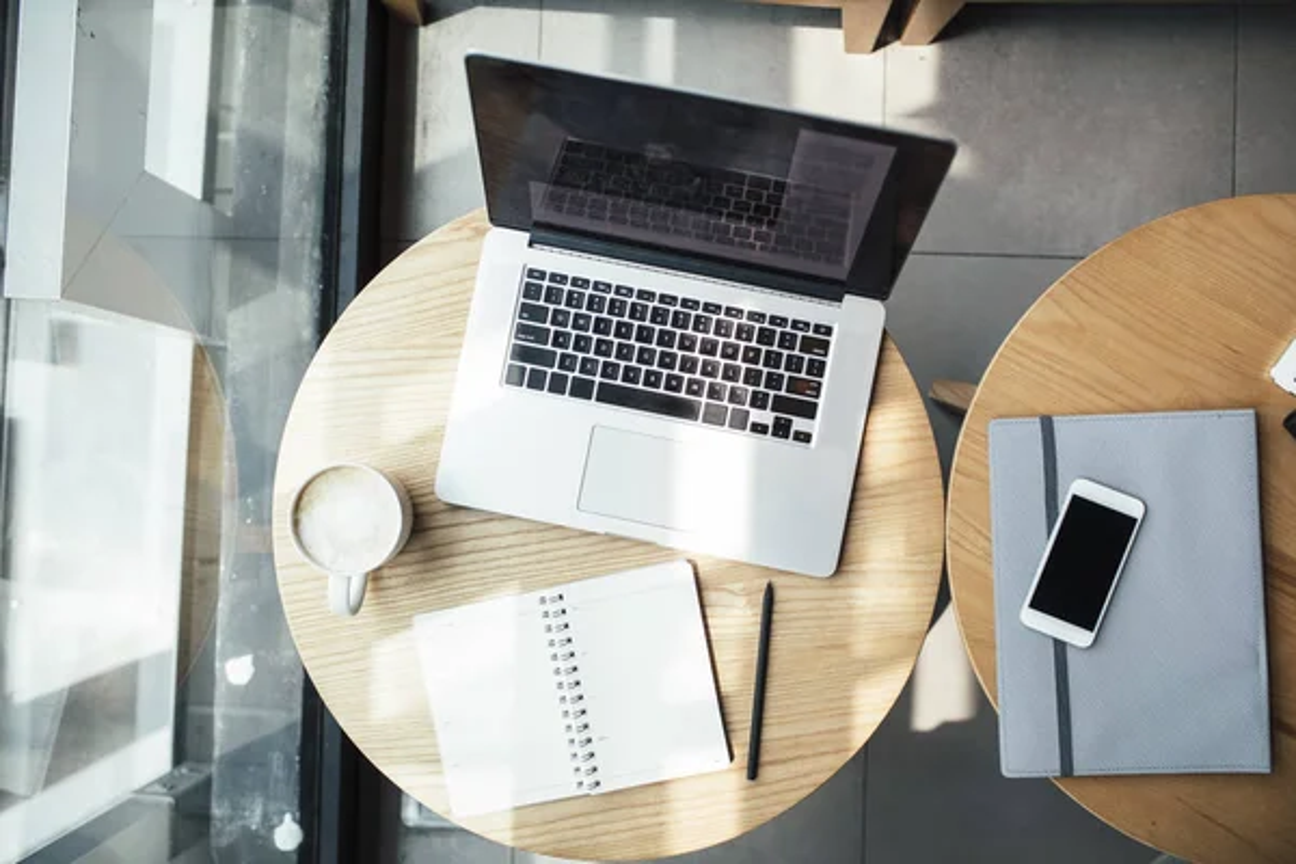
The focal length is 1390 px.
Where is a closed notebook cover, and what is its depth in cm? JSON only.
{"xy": [1154, 610], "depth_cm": 116.8}
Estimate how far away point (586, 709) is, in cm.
120.9
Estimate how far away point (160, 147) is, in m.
1.457
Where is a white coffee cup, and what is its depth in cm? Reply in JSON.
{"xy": [351, 528], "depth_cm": 118.7}
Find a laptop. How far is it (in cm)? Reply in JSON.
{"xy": [675, 314], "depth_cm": 122.2}
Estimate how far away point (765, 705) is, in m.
1.206
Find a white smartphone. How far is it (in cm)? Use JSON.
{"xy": [1083, 562], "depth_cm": 116.8}
